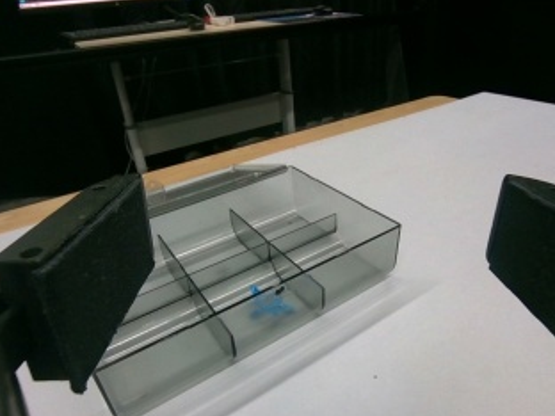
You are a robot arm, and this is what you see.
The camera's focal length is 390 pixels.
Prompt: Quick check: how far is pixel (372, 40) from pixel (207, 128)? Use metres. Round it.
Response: ~1.40 m

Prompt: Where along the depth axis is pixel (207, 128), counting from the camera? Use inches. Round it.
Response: ~73 in

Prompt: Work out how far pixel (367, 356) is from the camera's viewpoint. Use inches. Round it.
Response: ~8 in

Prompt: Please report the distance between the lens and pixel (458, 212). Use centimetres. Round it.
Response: ~33 cm

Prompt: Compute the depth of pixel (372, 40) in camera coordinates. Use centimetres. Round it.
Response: ~255 cm

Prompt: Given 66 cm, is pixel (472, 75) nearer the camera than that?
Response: no

